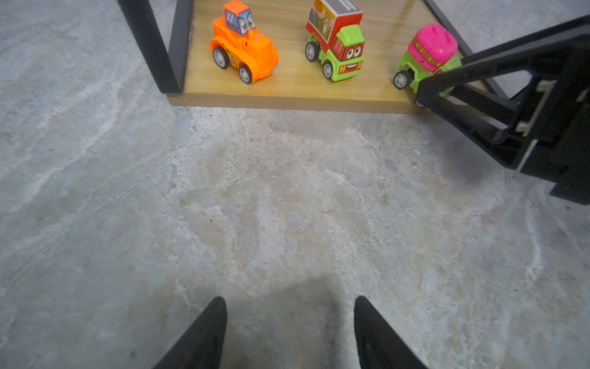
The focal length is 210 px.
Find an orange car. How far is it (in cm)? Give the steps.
Location: (243, 47)
Endpoints: (215, 61), (259, 31)
Size in the image = √((259 - 215)² + (61 - 31)²) = 53 px
True size ≈ 3.7 cm
Distance = focal length · true size / size in the image = 210 · 3.7 / 53 = 14.7 cm
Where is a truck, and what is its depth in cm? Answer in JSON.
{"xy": [338, 45], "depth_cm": 14.8}
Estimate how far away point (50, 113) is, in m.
0.13
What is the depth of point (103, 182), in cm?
11.8
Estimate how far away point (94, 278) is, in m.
0.10
